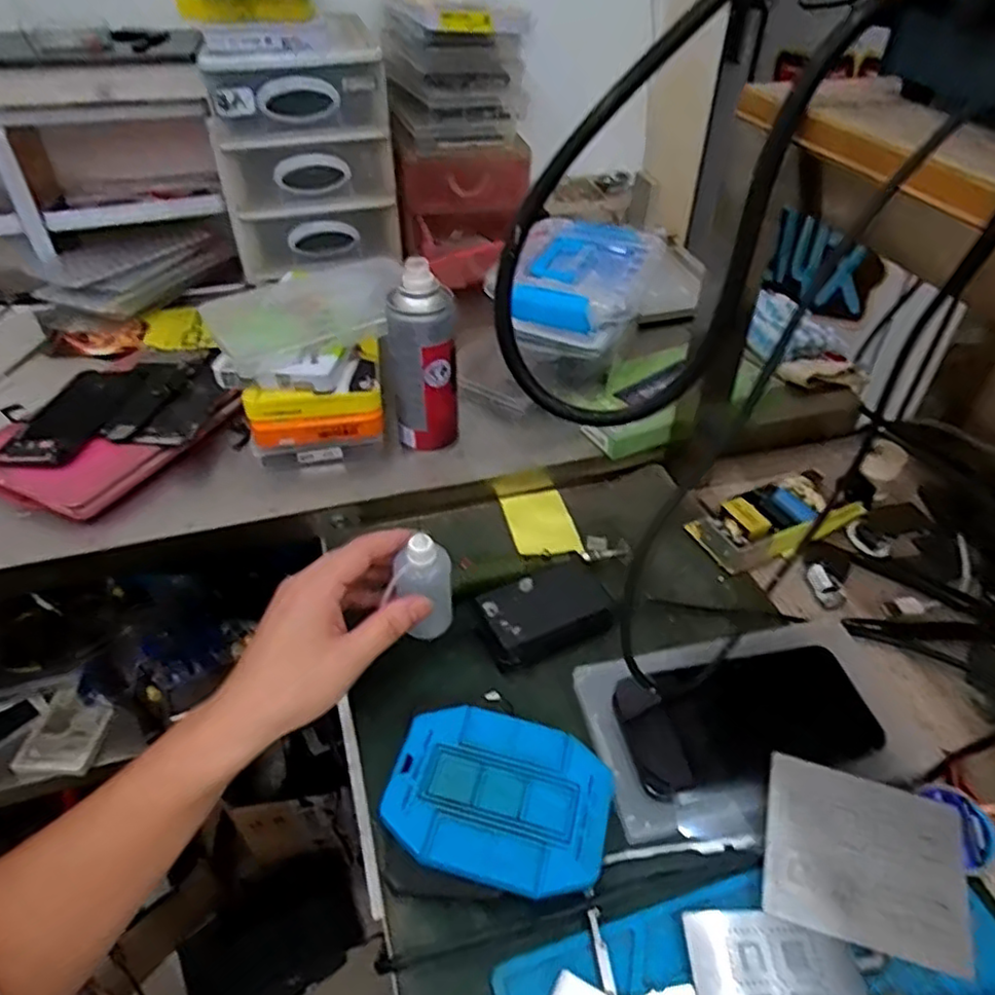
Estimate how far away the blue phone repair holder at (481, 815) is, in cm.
36.8
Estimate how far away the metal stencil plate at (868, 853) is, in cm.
34.8
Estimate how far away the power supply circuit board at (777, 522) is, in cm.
53.6
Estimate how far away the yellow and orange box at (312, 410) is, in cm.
56.5
